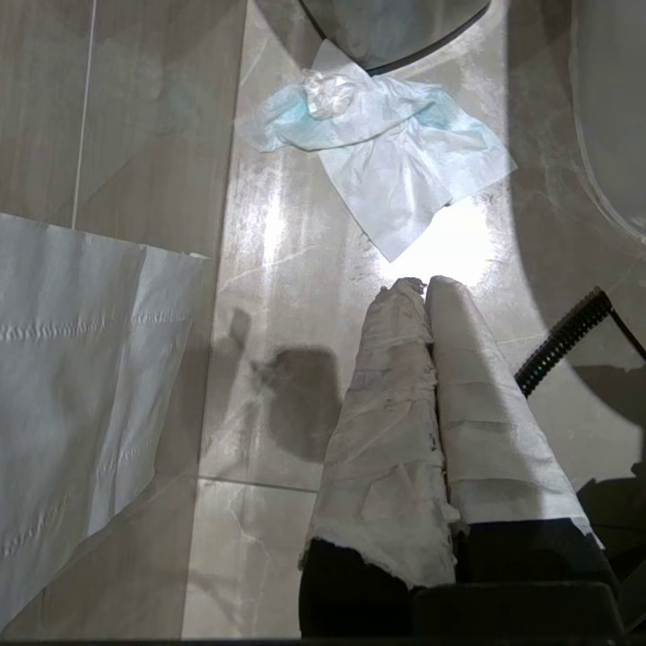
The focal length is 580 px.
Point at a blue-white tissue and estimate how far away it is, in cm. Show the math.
Pixel: (412, 155)
Edges: (338, 191), (428, 84)
Apparent span = √((428 - 338)² + (191 - 84)²) = 140 px
Physical span ≈ 14.0 cm
Distance from the camera = focal length · physical span / apparent span = 580 · 14.0 / 140 = 58.0 cm
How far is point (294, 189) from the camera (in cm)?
59.1
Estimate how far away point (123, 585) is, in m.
0.455
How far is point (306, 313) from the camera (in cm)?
59.4
